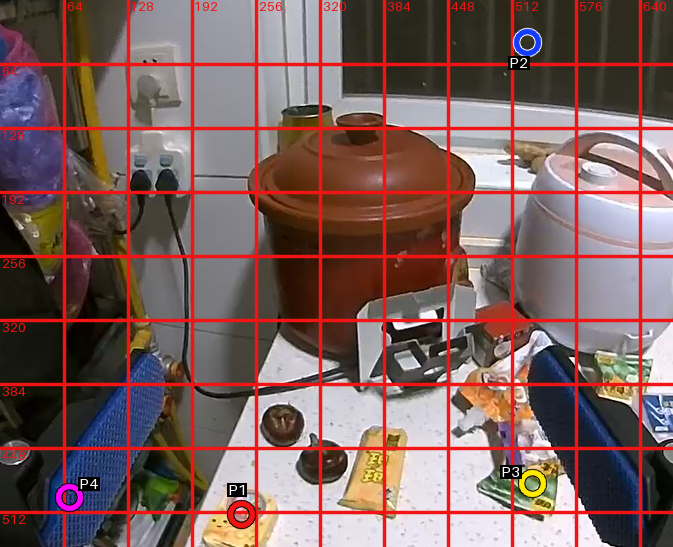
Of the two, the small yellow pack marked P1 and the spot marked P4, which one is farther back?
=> The small yellow pack marked P1.
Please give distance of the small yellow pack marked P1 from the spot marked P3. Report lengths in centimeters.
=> 23.4 centimeters.
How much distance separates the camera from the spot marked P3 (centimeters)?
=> 34.3 centimeters.
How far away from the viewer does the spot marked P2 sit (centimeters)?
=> 67.5 centimeters.
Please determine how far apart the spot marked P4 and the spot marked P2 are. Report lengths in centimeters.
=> 81.9 centimeters.
